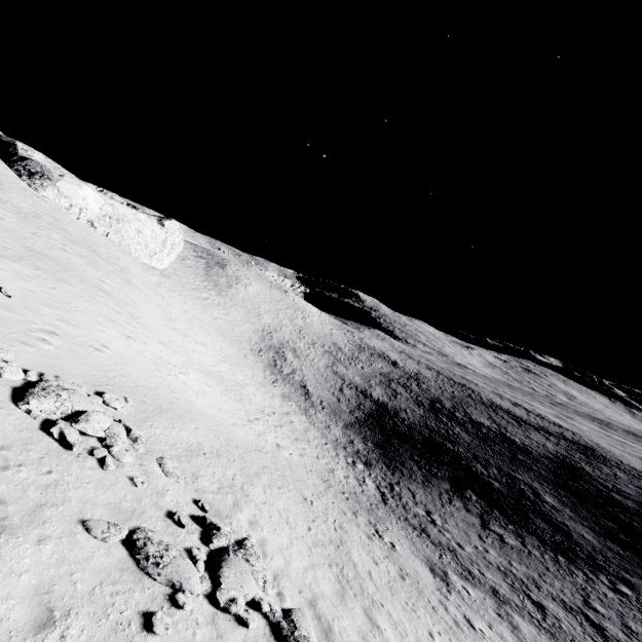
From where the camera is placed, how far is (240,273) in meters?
78.1

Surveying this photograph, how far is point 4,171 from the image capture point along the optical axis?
105 feet

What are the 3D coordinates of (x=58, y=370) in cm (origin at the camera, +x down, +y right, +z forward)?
(200, -1058, 1330)

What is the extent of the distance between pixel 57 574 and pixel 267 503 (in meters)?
11.3

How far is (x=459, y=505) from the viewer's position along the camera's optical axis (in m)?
33.5

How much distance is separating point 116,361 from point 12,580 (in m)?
13.3

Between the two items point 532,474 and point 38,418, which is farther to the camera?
point 532,474

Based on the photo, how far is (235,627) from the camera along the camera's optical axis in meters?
8.20

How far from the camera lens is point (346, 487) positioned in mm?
28811

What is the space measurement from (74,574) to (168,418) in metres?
10.8

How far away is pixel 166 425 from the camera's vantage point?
53.8ft

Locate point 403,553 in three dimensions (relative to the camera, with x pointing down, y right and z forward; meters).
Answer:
(14.72, 5.21, 20.89)

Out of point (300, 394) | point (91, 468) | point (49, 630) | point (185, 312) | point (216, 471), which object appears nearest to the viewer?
point (49, 630)

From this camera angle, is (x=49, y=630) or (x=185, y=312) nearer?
(x=49, y=630)

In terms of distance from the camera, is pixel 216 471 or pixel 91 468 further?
pixel 216 471

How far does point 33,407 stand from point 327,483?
873 inches

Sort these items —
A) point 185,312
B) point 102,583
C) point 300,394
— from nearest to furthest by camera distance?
1. point 102,583
2. point 185,312
3. point 300,394

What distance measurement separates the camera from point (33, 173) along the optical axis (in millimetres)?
35197

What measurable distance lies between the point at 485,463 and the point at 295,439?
2969cm

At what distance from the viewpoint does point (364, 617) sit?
1210cm

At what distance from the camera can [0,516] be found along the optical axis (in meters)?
6.89

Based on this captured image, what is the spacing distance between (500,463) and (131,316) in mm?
50287

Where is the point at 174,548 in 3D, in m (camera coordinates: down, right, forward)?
(6.22, -4.02, 9.06)
